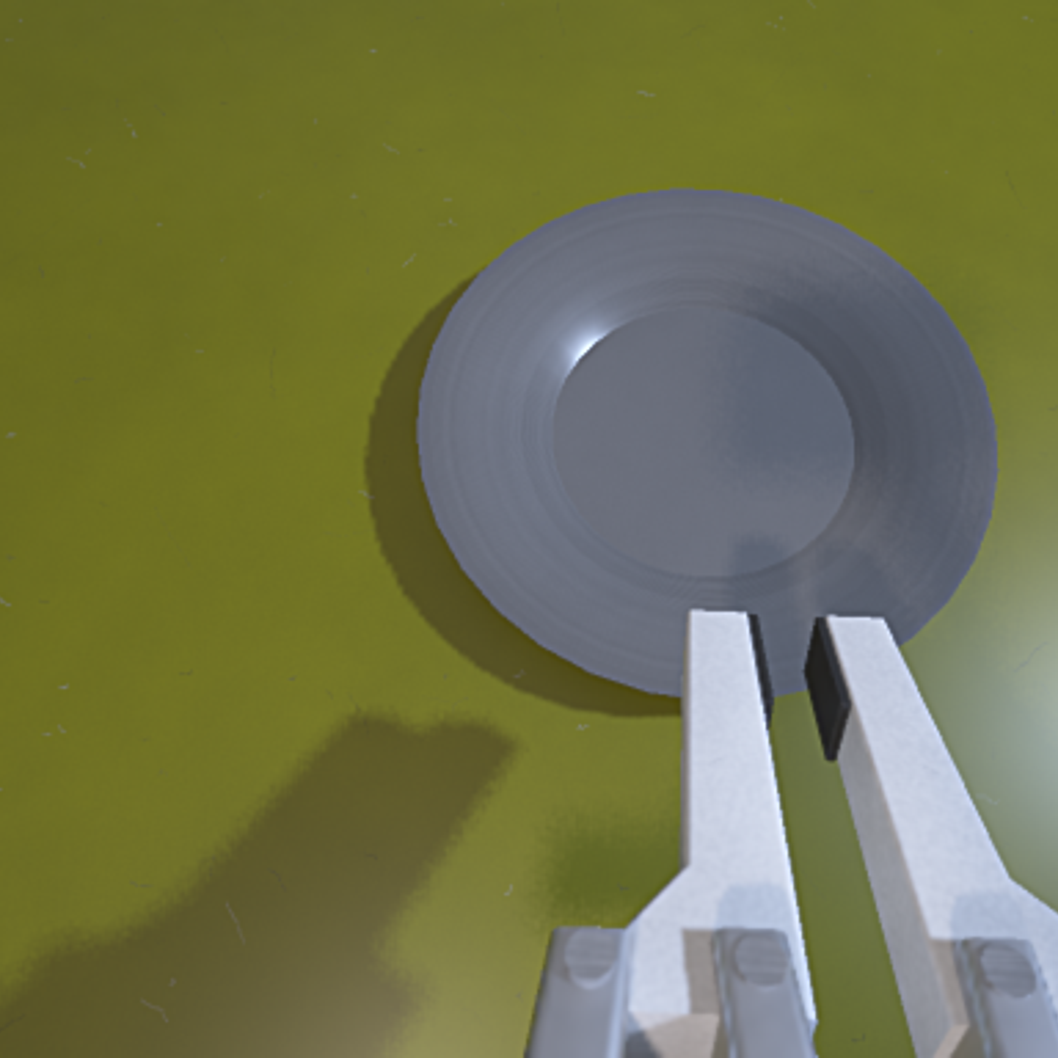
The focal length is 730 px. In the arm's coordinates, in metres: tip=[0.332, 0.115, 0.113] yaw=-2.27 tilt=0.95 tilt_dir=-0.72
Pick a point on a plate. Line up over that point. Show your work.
Plate: at (703, 433)
Spot straight below the gripper: (729, 692)
Gap right in the image ~ -0.005 m
Gap up in the image ~ 0.071 m
Image right, in the arm's axes = (cos(yaw), sin(yaw)) = (cos(-2.27), sin(-2.27)) = (-0.644, -0.765)
Image up, in the arm's axes = (-sin(yaw), cos(yaw)) = (0.765, -0.644)
Move = gap right * image right + gap up * image up = -0.005 * (-0.644, -0.765) + 0.071 * (0.765, -0.644) = (0.058, -0.042) m
Goal = tip + move = (0.332, 0.115) + (0.058, -0.042) = (0.390, 0.073) m
Distance to move = sqrt(0.058**2 + (-0.042)**2) = 0.072 m
Lined up before moving (within 0.02 m)? 0.072 >= 0.02, so no
